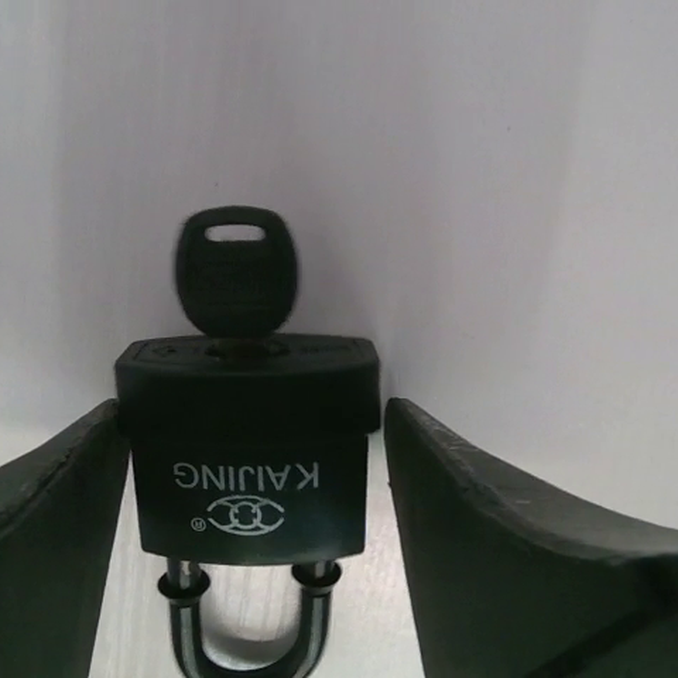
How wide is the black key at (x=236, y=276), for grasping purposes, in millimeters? 26mm
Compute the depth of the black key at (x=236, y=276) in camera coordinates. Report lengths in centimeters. 12.4cm
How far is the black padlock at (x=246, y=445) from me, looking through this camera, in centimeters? 12.5cm
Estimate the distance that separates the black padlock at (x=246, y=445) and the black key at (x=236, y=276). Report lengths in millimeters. 35mm
